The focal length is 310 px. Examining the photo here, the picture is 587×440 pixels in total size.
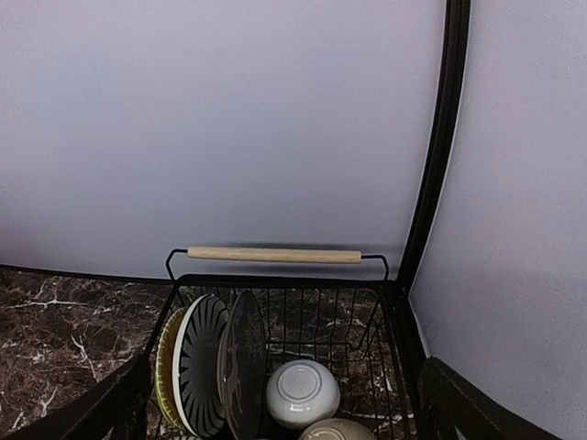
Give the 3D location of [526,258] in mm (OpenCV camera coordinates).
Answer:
(276, 43, 282)

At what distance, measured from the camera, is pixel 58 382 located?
0.421m

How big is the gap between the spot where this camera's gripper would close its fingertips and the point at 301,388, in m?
0.341

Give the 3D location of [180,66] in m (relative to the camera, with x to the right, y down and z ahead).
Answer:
(-0.165, -0.244, 0.437)

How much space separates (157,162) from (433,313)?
0.582 meters

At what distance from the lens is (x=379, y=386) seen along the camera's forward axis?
1.481 ft

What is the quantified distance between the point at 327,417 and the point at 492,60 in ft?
1.773

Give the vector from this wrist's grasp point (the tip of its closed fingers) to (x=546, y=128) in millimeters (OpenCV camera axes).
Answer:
(277, -149, 149)

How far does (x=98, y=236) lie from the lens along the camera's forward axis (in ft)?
2.045

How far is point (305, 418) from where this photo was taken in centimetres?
36.0

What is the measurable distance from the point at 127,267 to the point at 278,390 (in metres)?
0.474

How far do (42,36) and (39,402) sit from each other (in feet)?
2.164

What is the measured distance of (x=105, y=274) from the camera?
27.05 inches

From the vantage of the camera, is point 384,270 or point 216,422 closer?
point 216,422

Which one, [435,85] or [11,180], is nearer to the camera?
[435,85]

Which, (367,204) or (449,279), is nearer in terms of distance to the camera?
(449,279)

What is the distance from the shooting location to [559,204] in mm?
231

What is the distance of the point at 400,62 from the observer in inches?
17.03

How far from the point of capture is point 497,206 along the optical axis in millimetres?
347

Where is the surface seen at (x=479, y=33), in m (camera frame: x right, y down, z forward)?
(0.285, -0.274, 0.342)

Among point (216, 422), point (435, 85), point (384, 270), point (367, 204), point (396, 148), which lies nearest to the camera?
point (216, 422)

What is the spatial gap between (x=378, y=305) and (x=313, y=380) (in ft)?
0.850

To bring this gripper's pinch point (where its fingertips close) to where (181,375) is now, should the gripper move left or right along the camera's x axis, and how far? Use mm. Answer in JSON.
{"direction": "left", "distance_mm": 118}

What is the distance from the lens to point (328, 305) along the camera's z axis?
60.7 centimetres

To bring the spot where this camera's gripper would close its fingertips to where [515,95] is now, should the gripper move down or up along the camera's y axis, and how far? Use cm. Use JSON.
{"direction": "up", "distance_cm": 20.3}

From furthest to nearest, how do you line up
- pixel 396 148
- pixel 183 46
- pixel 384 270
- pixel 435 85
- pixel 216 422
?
1. pixel 384 270
2. pixel 396 148
3. pixel 435 85
4. pixel 183 46
5. pixel 216 422

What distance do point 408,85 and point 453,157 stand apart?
141 millimetres
